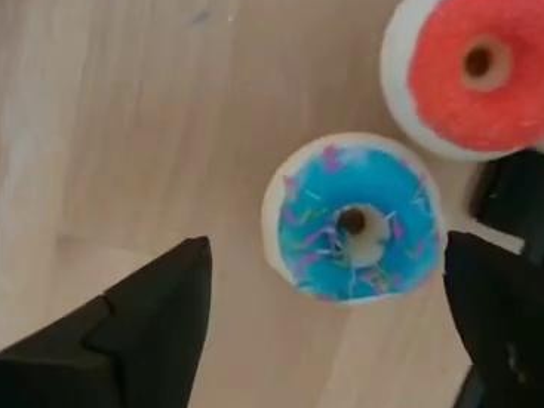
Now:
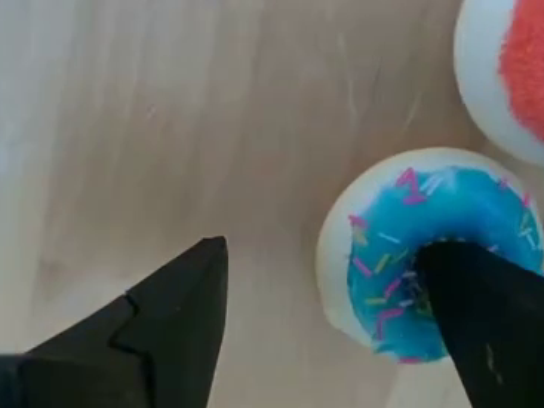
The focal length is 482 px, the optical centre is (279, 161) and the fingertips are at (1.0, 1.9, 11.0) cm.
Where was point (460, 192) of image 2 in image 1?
[369, 165]
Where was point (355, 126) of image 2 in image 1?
[305, 119]
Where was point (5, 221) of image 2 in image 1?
[32, 203]
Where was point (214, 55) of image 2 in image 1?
[197, 69]
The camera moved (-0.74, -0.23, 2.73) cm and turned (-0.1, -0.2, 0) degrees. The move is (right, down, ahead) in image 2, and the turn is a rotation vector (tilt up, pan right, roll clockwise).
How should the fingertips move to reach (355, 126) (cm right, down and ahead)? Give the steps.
Same point in image 1: (305, 119)
Lens distortion: small
With the camera's turn undone = (305, 119) rotated by (0.1, 0.2, 0) degrees = (307, 118)
Parallax in x = 307 - 355 = -48 px
Pixels from centre = 307 - 279 = 28 px
Depth = (focal length * move right - pixels from centre * move ahead) / parallax = (482 * (-0.74) - 28 * 2.73) / (-48) = (-356.68 - 76.44) / (-48) = -433.12 / (-48) = 9.0 cm
Right of the camera = (x - centre x) * depth / focal length = (355 - 279) * 9.0 / 482 = 1.4 cm
Down from the camera = (y - centre y) * depth / focal length = (126 - 161) * 9.0 / 482 = -0.7 cm
Offset = (right, down, depth) - fingertips = (1.4, -0.7, 9.0) - (1.0, 1.9, 11.0) = (0.4, -2.6, -2.0) cm
Between the fingers? no
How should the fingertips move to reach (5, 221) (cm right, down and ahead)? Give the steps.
Same point in image 1: (32, 203)
Lens distortion: small
With the camera's turn undone = (32, 203) rotated by (0.1, 0.2, 0) degrees = (34, 202)
Parallax in x = 34 - 5 = 29 px
Pixels from centre = 34 - 279 = -245 px
Depth = (focal length * move right - pixels from centre * move ahead) / parallax = (482 * (-0.74) - (-245) * 2.73) / 29 = (-356.68 - (-668.85)) / 29 = 312.17 / 29 = 10.8 cm
Right of the camera = (x - centre x) * depth / focal length = (5 - 279) * 10.8 / 482 = -6.1 cm
Down from the camera = (y - centre y) * depth / focal length = (221 - 161) * 10.8 / 482 = 1.3 cm
Offset = (right, down, depth) - fingertips = (-6.1, 1.3, 10.8) - (1.0, 1.9, 11.0) = (-7.1, -0.6, -0.2) cm
Between the fingers? no
